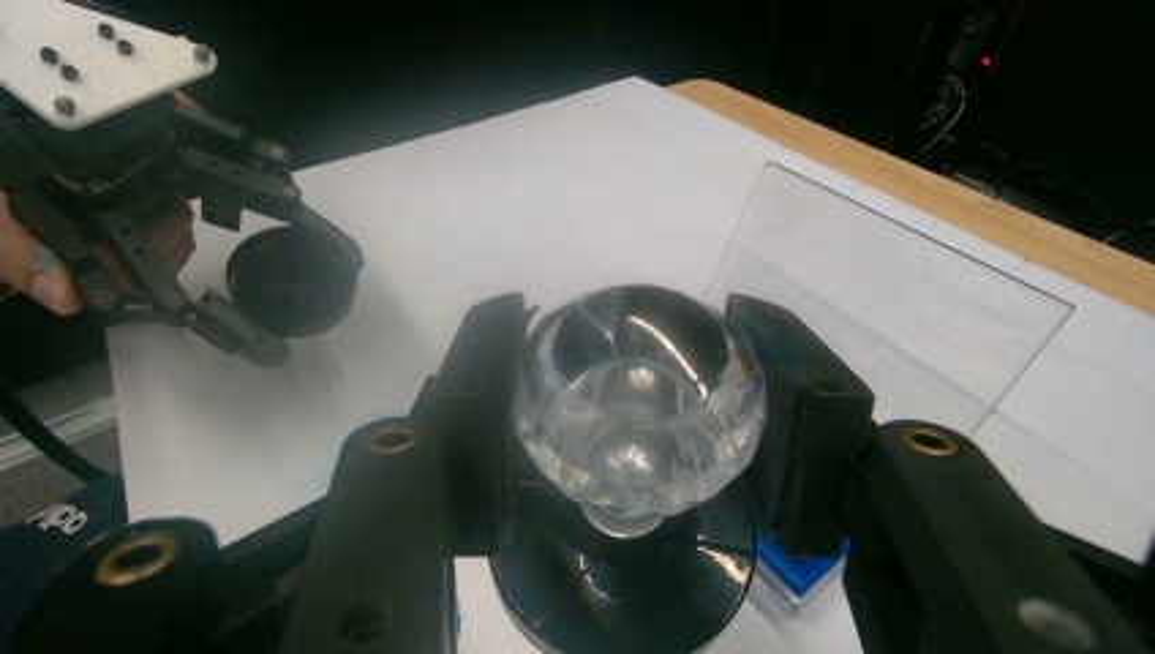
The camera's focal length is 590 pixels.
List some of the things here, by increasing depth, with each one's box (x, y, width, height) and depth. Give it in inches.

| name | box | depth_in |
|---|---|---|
| black round base | [490, 482, 267, 172] | 4.3 |
| clear acrylic sheet | [706, 164, 367, 272] | 9.7 |

